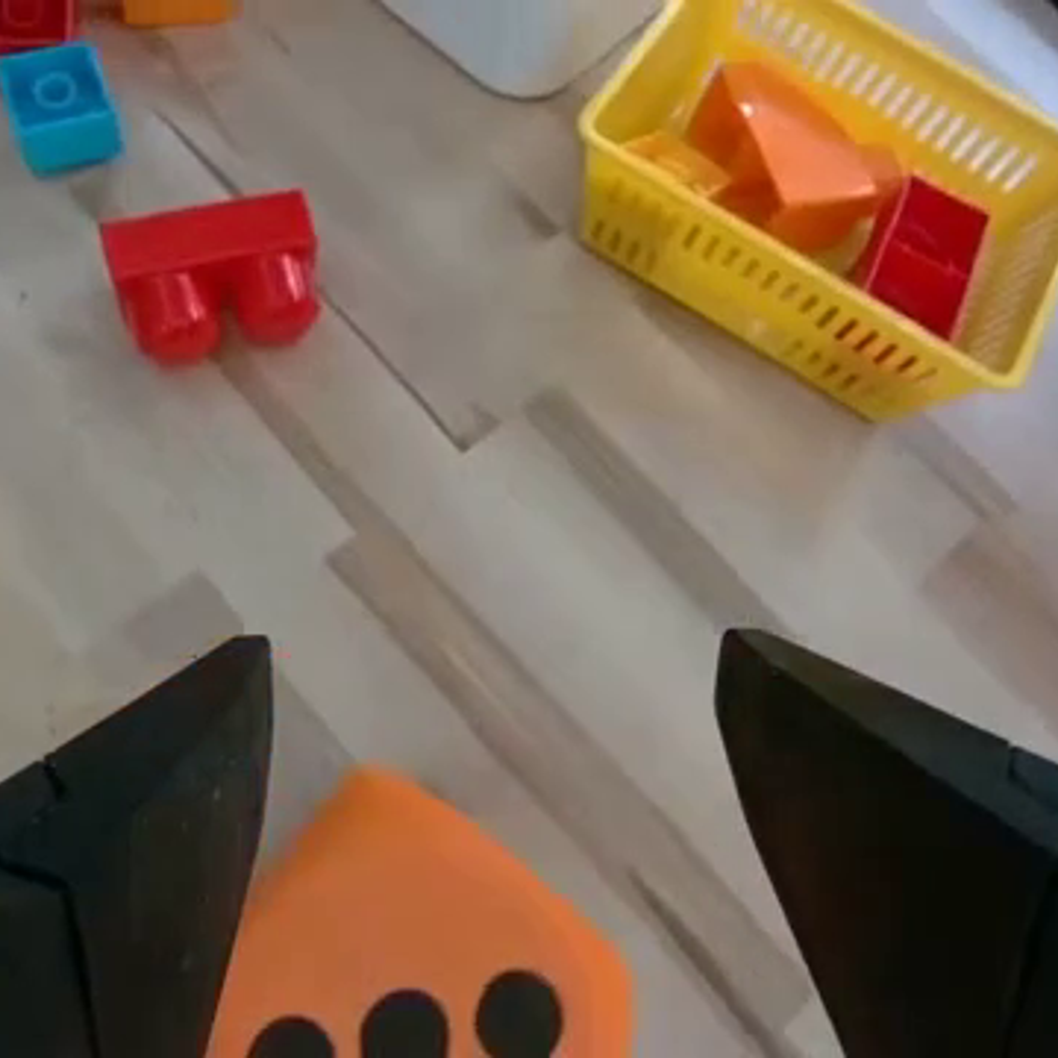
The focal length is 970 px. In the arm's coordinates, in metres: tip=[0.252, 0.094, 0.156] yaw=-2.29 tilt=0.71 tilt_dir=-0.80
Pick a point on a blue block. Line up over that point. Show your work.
Blue block: at (51, 77)
Where the gripper would land: (417, 800)
Gap right in the picture: about -0.124 m
Gap up in the picture: about 0.222 m
Picture right, in the arm's axes = (cos(yaw), sin(yaw)) = (cos(-2.29), sin(-2.29)) = (-0.659, -0.752)
Picture up, in the arm's axes = (-sin(yaw), cos(yaw)) = (0.752, -0.659)
Move = gap right * picture right + gap up * picture up = -0.124 * (-0.659, -0.752) + 0.222 * (0.752, -0.659) = (0.249, -0.053) m
Goal = tip + move = (0.252, 0.094) + (0.249, -0.053) = (0.501, 0.041) m
Length of the move = sqrt(0.249^2 + (-0.053)^2) = 0.255 m
Lined up before the move (within 0.02 m)? 0.255 >= 0.02, so no
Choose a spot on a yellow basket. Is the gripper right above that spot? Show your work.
Yellow basket: at (906, 98)
Where the gripper would land: (417, 800)
Gap right in the picture: about 0.167 m
Gap up in the picture: about 0.236 m
Picture right, in the arm's axes = (cos(yaw), sin(yaw)) = (cos(-2.29), sin(-2.29)) = (-0.659, -0.752)
Picture up, in the arm's axes = (-sin(yaw), cos(yaw)) = (0.752, -0.659)
Move = gap right * picture right + gap up * picture up = 0.167 * (-0.659, -0.752) + 0.236 * (0.752, -0.659) = (0.067, -0.281) m
Goal = tip + move = (0.252, 0.094) + (0.067, -0.281) = (0.319, -0.187) m
Length of the move = sqrt(0.067^2 + (-0.281)^2) = 0.289 m
Lined up (within 0.02 m)? 0.289 >= 0.02, so no
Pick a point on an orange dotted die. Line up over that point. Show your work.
Orange dotted die: at (415, 953)
Where the gripper would land: (417, 800)
Gap right in the picture: about -0.005 m
Gap up in the picture: about -0.035 m
Picture right, in the arm's axes = (cos(yaw), sin(yaw)) = (cos(-2.29), sin(-2.29)) = (-0.659, -0.752)
Picture up, in the arm's axes = (-sin(yaw), cos(yaw)) = (0.752, -0.659)
Move = gap right * picture right + gap up * picture up = -0.005 * (-0.659, -0.752) + (-0.035) * (0.752, -0.659) = (-0.023, 0.027) m
Goal = tip + move = (0.252, 0.094) + (-0.023, 0.027) = (0.229, 0.121) m
Length of the move = sqrt((-0.023)^2 + 0.027^2) = 0.035 m
Lined up before the move (within 0.02 m)? 0.035 >= 0.02, so no
